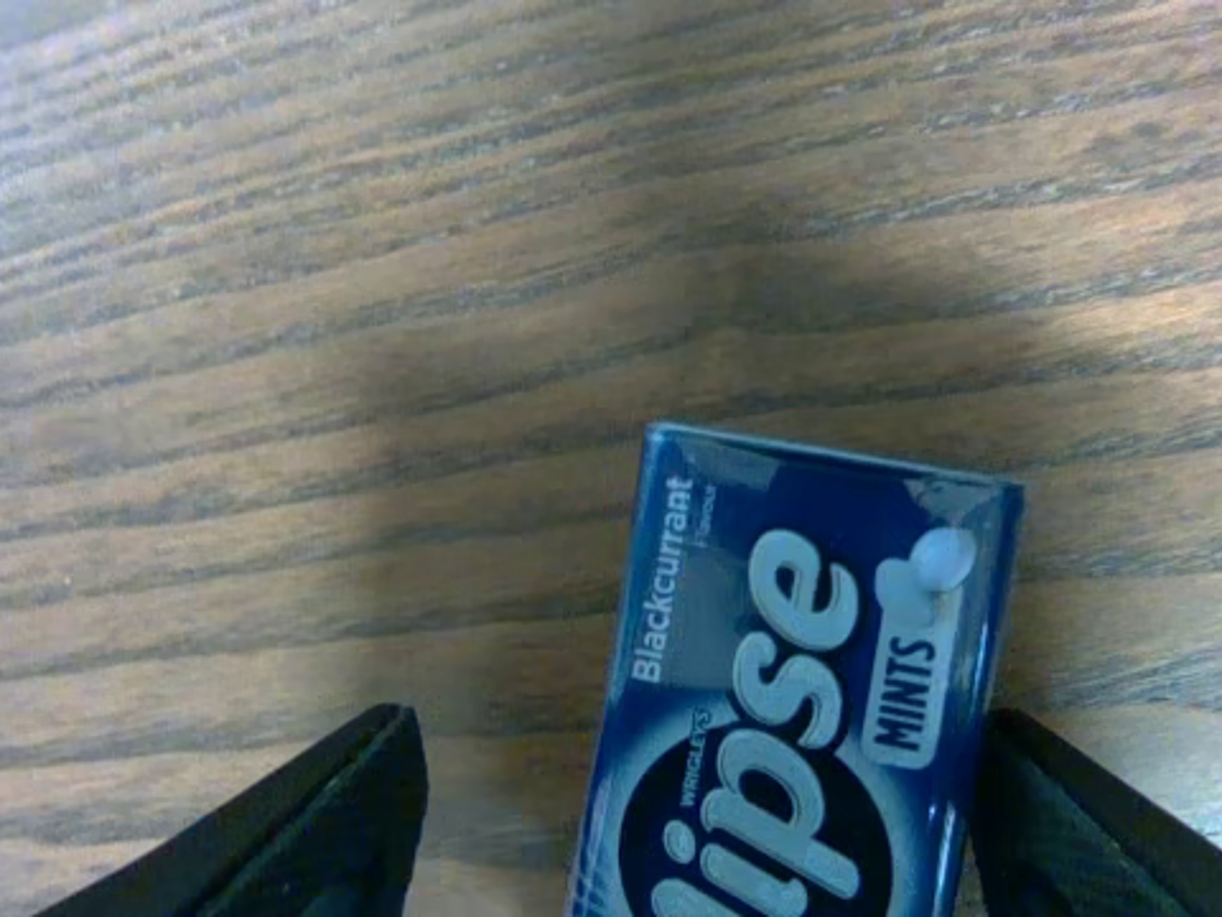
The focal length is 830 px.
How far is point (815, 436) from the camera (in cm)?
10.3
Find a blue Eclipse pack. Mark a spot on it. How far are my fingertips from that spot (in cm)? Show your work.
Where the fingertips would meet: at (683, 754), depth ≈ 9.5 cm
Blue Eclipse pack: at (818, 556), depth ≈ 7.9 cm
Ahead = object depth - fingertip depth = 7.9 - 9.5 = -1.6 cm
Right of the fingertips ≈ 1.3 cm
Down from the fingertips ≈ -2.5 cm
Straight-line distance = sqrt(ahead^2 + right^2 + down^2) = sqrt((-1.6)^2 + 1.3^2 + (-2.5)^2) = 3.2 cm
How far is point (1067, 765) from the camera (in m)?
0.078
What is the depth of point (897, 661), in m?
0.077
